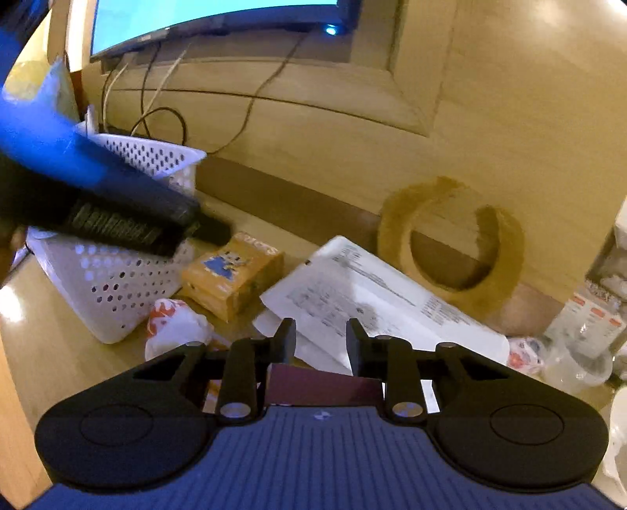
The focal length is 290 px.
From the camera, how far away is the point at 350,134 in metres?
0.351

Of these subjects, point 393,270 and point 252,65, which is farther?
point 252,65

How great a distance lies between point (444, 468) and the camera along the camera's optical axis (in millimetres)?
38

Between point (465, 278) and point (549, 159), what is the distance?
0.188m

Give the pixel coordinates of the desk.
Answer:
[58, 354]

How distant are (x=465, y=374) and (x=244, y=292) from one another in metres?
0.290

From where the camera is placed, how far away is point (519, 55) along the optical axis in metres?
0.199

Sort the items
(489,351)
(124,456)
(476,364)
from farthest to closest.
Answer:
1. (489,351)
2. (476,364)
3. (124,456)

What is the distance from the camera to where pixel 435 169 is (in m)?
0.315

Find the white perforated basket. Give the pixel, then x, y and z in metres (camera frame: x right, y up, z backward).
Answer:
[118, 290], at (-0.205, -0.036, -0.244)

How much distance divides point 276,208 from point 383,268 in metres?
0.224

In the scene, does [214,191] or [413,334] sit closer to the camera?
[413,334]

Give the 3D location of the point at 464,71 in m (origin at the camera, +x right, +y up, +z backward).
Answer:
(0.154, 0.195, -0.243)

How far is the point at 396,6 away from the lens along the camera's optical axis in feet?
0.805

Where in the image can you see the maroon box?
[318, 389]

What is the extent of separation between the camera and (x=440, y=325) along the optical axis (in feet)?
0.931

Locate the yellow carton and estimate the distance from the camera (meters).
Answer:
(236, 275), 0.327 meters

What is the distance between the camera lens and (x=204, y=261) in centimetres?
33.8

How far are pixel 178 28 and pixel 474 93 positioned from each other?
1.547 ft

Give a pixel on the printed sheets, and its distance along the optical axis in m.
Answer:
(376, 302), 0.303 m

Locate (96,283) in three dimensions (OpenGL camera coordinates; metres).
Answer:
(-0.209, -0.028, -0.213)

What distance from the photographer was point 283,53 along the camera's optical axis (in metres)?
0.345
